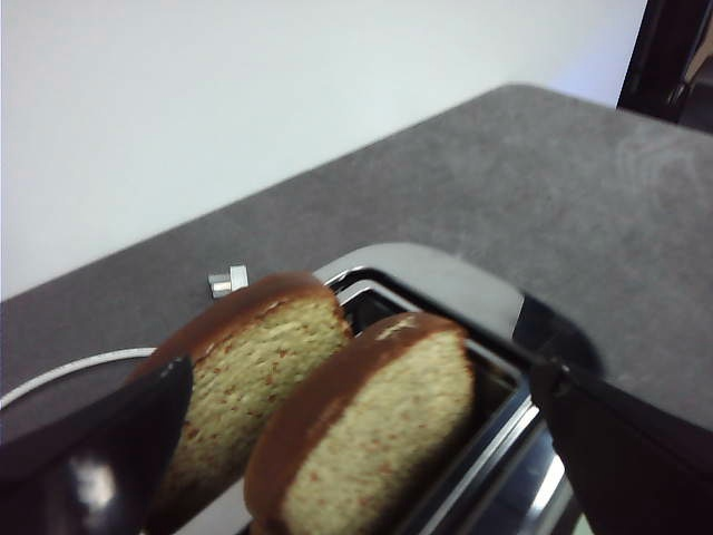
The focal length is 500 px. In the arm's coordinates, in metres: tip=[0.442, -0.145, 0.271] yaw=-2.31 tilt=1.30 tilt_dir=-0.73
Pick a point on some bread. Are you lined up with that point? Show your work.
Bread: pixel (358, 435)
Spot straight below the gripper: (372, 508)
Offset right in the image ≈ -0.004 m
Offset up in the image ≈ 0.011 m
Image right, in the arm's axes = (cos(yaw), sin(yaw)) = (cos(-2.31), sin(-2.31)) = (-0.674, -0.739)
Image up, in the arm's axes = (-sin(yaw), cos(yaw)) = (0.739, -0.674)
Move = offset right * image right + offset up * image up = -0.004 * (-0.674, -0.739) + 0.011 * (0.739, -0.674) = (0.011, -0.004) m
Target = tip + move = (0.442, -0.145) + (0.011, -0.004) = (0.453, -0.149) m
Length of the move = sqrt(0.011^2 + (-0.004)^2) = 0.012 m
Lined up (within 0.02 m)? 0.012 < 0.02, so yes
